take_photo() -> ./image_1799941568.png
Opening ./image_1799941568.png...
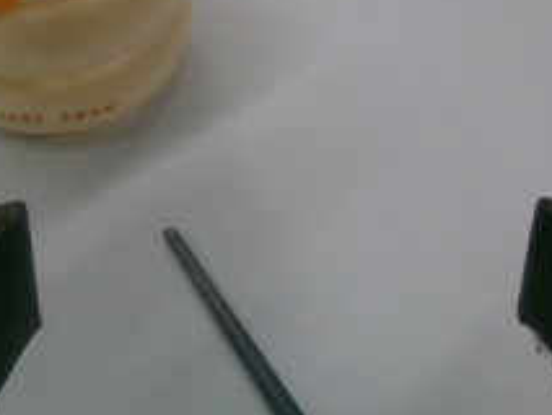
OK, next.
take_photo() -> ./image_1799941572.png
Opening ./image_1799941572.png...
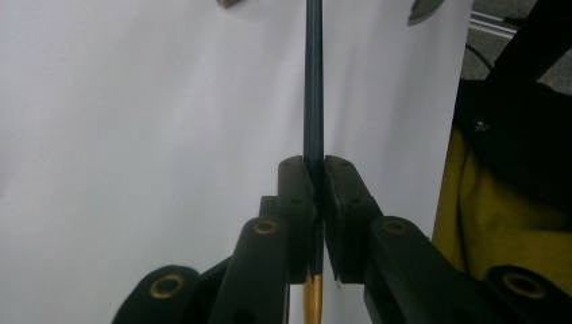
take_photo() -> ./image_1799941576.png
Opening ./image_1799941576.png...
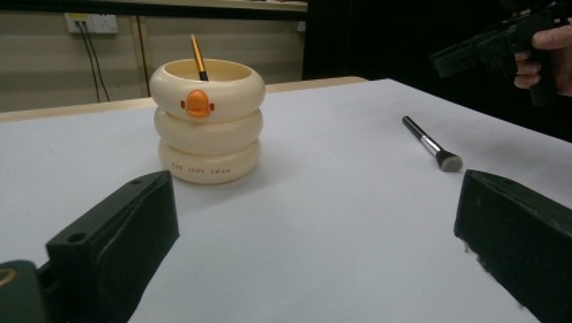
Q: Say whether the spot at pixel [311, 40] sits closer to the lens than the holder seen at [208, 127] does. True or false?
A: false
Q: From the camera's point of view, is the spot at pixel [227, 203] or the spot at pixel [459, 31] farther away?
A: spot at pixel [459, 31]
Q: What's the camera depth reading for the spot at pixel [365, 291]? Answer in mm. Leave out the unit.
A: 199
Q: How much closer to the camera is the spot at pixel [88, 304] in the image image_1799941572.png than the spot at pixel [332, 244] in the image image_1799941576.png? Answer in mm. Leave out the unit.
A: 71
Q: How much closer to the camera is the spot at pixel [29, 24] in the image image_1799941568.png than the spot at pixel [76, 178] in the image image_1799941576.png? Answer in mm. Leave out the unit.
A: 128
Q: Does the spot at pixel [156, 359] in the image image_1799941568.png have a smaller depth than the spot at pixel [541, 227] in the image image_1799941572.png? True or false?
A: true
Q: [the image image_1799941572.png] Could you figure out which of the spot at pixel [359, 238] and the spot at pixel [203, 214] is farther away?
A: spot at pixel [203, 214]
